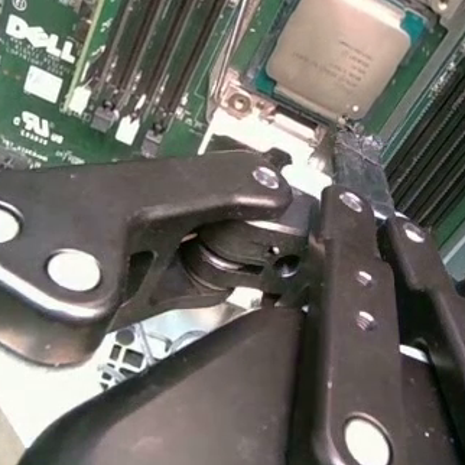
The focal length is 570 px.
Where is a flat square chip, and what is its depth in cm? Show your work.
Pixel: (340, 62)
Opposite edges: (287, 19), (389, 80)
Apparent size = sqrt((389 - 287)^2 + (80 - 19)^2) = 119 px
Actual size: about 4.3 cm
Depth = focal length * actual size / apparent size = 570 * 4.3 / 119 = 20.6 cm
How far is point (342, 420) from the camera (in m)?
0.064
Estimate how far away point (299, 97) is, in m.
0.219
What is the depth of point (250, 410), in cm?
6.8
